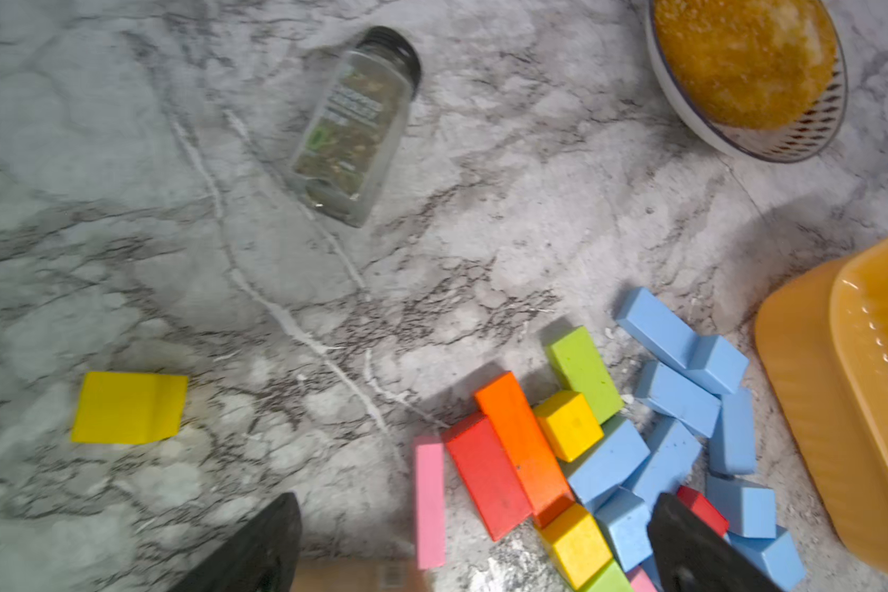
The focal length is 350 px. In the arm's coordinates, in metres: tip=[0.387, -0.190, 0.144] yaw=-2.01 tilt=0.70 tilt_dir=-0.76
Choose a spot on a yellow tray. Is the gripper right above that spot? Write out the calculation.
Yellow tray: at (860, 328)
Spot straight below the gripper: (418, 442)
Error right in the image ≈ 0.397 m
Error up in the image ≈ 0.075 m
Image right, in the arm's axes = (cos(yaw), sin(yaw)) = (cos(-2.01), sin(-2.01)) = (-0.425, -0.905)
Image up, in the arm's axes = (-sin(yaw), cos(yaw)) = (0.905, -0.425)
Move = error right × image right + error up × image up = 0.397 × (-0.425, -0.905) + 0.075 × (0.905, -0.425) = (-0.101, -0.391) m
New position = tip + move = (0.387, -0.190) + (-0.101, -0.391) = (0.286, -0.581) m
Length of the move = √((-0.101)² + (-0.391)²) = 0.404 m
Lined up (within 0.02 m)? 0.404 ≥ 0.02, so no
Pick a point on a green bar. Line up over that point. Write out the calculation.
Green bar: at (575, 359)
Spot straight below the gripper: (418, 442)
Error right in the image ≈ 0.104 m
Error up in the image ≈ 0.044 m
Image right, in the arm's axes = (cos(yaw), sin(yaw)) = (cos(-2.01), sin(-2.01)) = (-0.425, -0.905)
Image up, in the arm's axes = (-sin(yaw), cos(yaw)) = (0.905, -0.425)
Move = error right × image right + error up × image up = 0.104 × (-0.425, -0.905) + 0.044 × (0.905, -0.425) = (-0.004, -0.113) m
New position = tip + move = (0.387, -0.190) + (-0.004, -0.113) = (0.383, -0.303) m
Length of the move = √((-0.004)² + (-0.113)²) = 0.113 m
Lined up before the move (within 0.02 m)? 0.113 ≥ 0.02, so no
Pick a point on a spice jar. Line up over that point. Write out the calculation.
Spice jar: at (343, 156)
Spot straight below the gripper: (418, 442)
Error right in the image ≈ -0.047 m
Error up in the image ≈ 0.143 m
Image right, in the arm's axes = (cos(yaw), sin(yaw)) = (cos(-2.01), sin(-2.01)) = (-0.425, -0.905)
Image up, in the arm's axes = (-sin(yaw), cos(yaw)) = (0.905, -0.425)
Move = error right × image right + error up × image up = -0.047 × (-0.425, -0.905) + 0.143 × (0.905, -0.425) = (0.149, -0.018) m
New position = tip + move = (0.387, -0.190) + (0.149, -0.018) = (0.536, -0.208) m
Length of the move = √(0.149² + (-0.018)²) = 0.150 m
Lined up before the move (within 0.02 m)? 0.150 ≥ 0.02, so no
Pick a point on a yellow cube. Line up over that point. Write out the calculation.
Yellow cube: at (128, 405)
Spot straight below the gripper: (418, 442)
Error right in the image ≈ -0.135 m
Error up in the image ≈ 0.021 m
Image right, in the arm's axes = (cos(yaw), sin(yaw)) = (cos(-2.01), sin(-2.01)) = (-0.425, -0.905)
Image up, in the arm's axes = (-sin(yaw), cos(yaw)) = (0.905, -0.425)
Move = error right × image right + error up × image up = -0.135 × (-0.425, -0.905) + 0.021 × (0.905, -0.425) = (0.076, 0.113) m
New position = tip + move = (0.387, -0.190) + (0.076, 0.113) = (0.463, -0.077) m
Length of the move = √(0.076² + 0.113²) = 0.136 m
Lined up before the move (within 0.02 m)? 0.136 ≥ 0.02, so no
